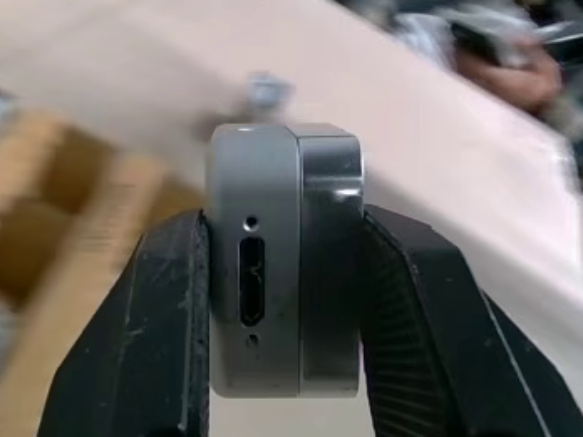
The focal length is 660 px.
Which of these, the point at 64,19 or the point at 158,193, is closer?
the point at 158,193

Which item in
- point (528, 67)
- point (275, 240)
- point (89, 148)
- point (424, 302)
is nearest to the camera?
point (424, 302)

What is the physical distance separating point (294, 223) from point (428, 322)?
0.092 ft

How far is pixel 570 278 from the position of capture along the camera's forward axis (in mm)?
468

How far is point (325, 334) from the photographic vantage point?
0.319 feet

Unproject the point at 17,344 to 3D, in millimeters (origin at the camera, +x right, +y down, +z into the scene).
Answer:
(-78, 36, 183)

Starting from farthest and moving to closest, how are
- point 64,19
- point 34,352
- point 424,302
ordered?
1. point 64,19
2. point 34,352
3. point 424,302

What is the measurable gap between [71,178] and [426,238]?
19.7 cm

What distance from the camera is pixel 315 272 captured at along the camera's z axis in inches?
3.74

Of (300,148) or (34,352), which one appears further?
(34,352)

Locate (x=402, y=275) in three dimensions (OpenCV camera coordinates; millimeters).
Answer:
(13, 6, 78)

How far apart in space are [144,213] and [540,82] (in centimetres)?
83.5

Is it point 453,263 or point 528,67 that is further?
point 528,67

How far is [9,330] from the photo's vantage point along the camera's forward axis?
0.582 ft

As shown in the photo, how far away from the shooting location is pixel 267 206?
9.3 centimetres

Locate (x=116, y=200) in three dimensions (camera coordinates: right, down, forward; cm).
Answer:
(-6.6, -0.7, 24.7)

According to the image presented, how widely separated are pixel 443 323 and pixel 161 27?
1.394ft

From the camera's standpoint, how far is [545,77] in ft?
3.14

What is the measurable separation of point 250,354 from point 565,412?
44 millimetres

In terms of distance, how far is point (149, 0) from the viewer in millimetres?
476

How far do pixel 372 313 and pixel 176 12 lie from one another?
439 millimetres

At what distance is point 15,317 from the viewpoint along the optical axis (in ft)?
0.60

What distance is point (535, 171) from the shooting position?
0.60 meters
